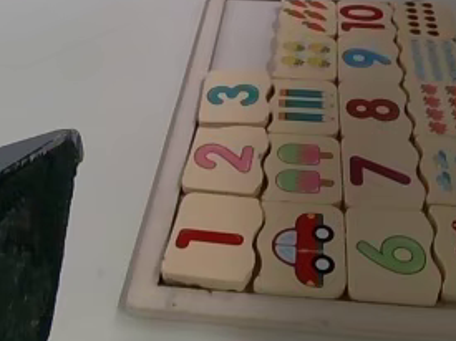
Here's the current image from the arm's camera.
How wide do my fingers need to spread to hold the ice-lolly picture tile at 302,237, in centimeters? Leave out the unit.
2.8
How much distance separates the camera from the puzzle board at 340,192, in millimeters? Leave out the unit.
229
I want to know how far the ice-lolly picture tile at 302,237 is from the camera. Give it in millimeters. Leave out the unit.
212
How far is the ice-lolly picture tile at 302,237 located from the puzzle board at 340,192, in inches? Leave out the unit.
1.0
